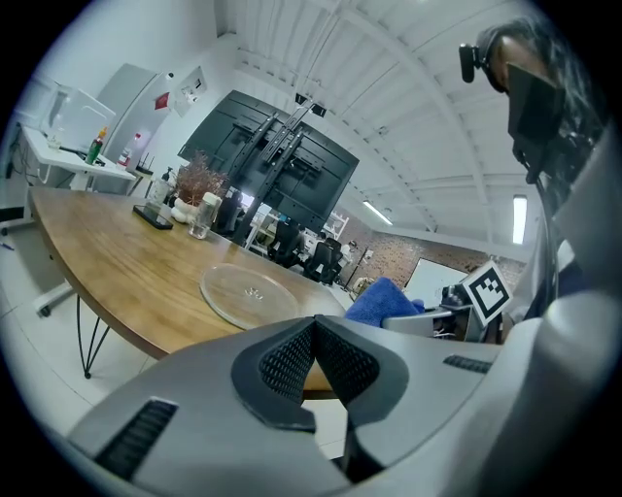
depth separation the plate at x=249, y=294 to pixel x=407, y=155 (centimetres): 166.4
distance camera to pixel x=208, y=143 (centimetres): 75.8
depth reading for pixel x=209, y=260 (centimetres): 36.2
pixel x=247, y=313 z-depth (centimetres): 25.7
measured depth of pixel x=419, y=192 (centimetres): 265.8
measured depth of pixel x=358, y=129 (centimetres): 202.4
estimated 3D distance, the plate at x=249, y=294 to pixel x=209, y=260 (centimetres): 16.5
